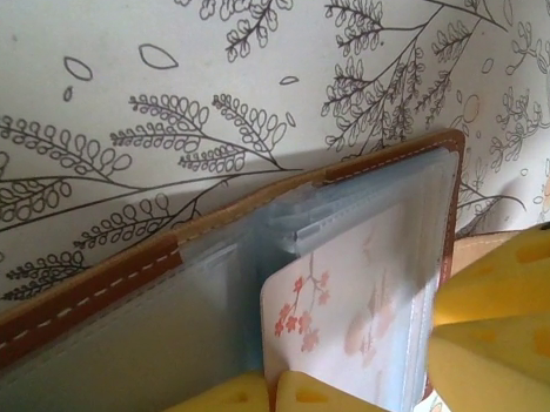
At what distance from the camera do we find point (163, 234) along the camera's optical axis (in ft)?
0.279

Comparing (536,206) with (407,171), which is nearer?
(407,171)

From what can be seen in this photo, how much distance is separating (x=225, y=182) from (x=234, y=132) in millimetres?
10

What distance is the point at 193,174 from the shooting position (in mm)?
86

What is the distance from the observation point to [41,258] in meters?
0.072

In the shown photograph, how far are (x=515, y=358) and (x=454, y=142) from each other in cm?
7.3

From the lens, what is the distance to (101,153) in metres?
0.074

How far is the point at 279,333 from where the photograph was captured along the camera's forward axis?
8.9 cm

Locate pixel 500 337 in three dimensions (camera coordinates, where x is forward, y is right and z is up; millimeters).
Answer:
(93, 46, -27)

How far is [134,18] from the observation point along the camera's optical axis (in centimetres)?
7.2

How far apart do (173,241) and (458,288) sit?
3.06 inches

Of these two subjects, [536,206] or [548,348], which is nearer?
[548,348]

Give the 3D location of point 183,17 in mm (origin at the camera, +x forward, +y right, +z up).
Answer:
(77, -15, 31)

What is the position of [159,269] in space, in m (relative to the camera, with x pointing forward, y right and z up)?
(0.079, -0.020, -0.011)

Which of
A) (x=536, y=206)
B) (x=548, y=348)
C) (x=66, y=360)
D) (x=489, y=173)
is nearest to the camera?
(x=66, y=360)

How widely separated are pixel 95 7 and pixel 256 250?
0.164ft

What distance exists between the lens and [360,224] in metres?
0.105

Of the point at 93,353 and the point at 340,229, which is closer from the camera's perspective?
the point at 93,353

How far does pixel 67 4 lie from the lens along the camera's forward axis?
0.065 m

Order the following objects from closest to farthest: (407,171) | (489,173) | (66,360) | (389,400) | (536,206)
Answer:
1. (66,360)
2. (407,171)
3. (389,400)
4. (489,173)
5. (536,206)

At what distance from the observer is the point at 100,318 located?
0.236ft

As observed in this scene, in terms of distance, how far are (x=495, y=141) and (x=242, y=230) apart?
115 millimetres
